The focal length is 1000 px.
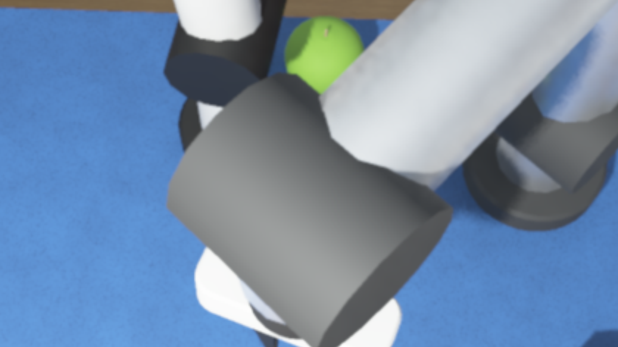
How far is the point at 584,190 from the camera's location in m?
0.996

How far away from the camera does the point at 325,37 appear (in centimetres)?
101.7

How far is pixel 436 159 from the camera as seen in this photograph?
1.730 feet

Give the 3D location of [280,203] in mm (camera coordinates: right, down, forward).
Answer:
(-14, 15, 500)

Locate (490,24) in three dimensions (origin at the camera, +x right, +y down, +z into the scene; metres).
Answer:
(0.093, -0.077, 0.525)

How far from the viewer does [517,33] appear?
20.78 inches

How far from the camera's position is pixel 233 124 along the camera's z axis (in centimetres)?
51.3

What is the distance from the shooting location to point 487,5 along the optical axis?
528mm

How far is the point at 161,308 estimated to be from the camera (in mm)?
972

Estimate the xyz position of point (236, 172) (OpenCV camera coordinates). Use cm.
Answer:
(-3.7, 0.0, 50.8)

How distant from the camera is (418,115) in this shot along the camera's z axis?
518 millimetres

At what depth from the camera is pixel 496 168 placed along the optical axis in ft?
3.295
